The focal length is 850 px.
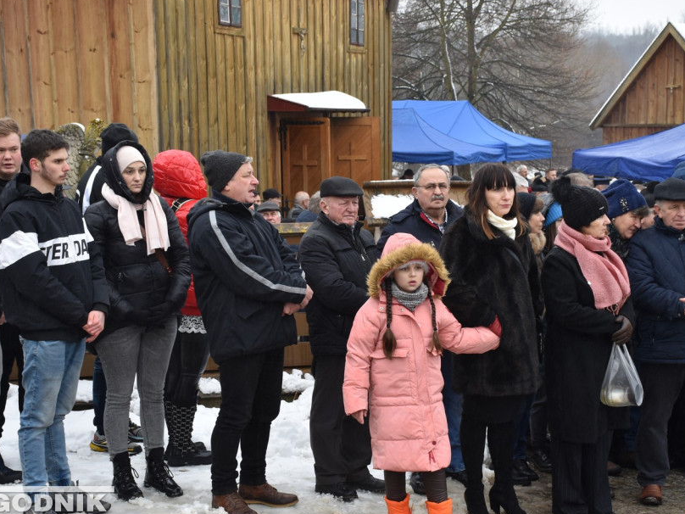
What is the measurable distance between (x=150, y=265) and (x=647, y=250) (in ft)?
9.60

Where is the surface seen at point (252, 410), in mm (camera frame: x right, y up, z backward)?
(-496, -846, -4684)

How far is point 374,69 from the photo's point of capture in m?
16.9

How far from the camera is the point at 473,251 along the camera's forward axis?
15.1 ft

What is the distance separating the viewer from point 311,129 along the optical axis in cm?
1446

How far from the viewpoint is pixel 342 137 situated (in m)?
16.0

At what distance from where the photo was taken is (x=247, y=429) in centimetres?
476

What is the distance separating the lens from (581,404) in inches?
182

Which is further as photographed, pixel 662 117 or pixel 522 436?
pixel 662 117

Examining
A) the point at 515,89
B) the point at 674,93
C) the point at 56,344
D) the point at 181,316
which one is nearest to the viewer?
the point at 56,344

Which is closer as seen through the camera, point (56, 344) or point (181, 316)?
point (56, 344)

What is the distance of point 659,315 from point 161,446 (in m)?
3.01

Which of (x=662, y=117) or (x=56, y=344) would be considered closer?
(x=56, y=344)

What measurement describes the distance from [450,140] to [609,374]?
1842 centimetres

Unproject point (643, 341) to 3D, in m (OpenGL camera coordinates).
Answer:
(1.83, -0.51, -5.10)

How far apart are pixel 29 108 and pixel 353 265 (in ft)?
22.8

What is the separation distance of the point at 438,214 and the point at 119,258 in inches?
76.4

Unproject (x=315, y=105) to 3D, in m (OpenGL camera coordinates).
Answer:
(-0.42, 2.37, -13.30)

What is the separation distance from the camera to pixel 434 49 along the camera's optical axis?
109ft

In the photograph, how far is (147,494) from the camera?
4794 mm

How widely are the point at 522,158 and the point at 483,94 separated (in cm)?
1104

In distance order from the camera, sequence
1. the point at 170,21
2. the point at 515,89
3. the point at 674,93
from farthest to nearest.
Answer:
the point at 515,89 → the point at 674,93 → the point at 170,21

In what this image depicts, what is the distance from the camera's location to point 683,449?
19.2 ft
